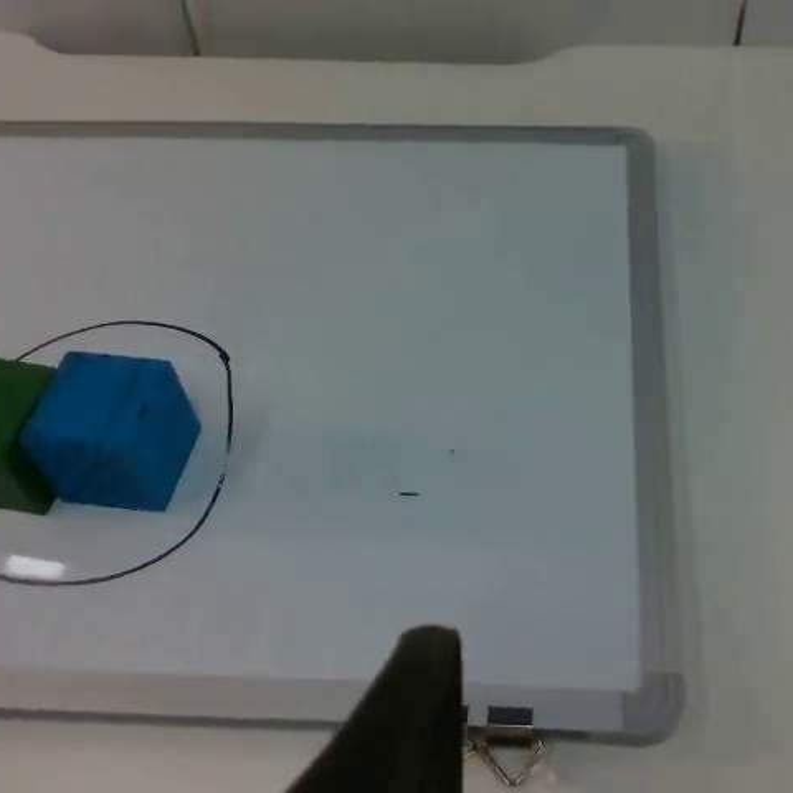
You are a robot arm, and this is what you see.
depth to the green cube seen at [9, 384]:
44.9cm
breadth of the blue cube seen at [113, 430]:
7.5cm
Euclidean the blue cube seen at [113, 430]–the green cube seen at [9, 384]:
6.0cm
